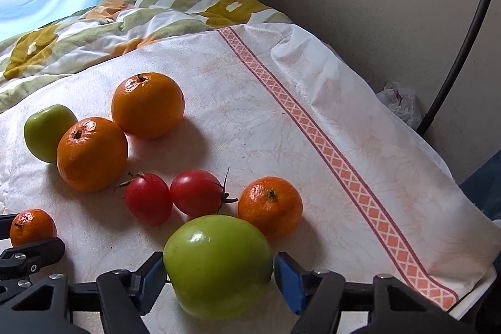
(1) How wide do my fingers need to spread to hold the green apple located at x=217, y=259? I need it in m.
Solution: The green apple located at x=217, y=259: about 0.046 m.
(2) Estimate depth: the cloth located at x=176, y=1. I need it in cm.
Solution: 85.7 cm, roughly.
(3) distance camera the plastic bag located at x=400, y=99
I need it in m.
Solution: Approximately 0.604 m.
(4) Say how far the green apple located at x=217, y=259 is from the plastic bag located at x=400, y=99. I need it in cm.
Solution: Best guess: 72.4 cm.
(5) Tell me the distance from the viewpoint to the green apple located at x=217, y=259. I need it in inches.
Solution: Its depth is about 4.5 in.
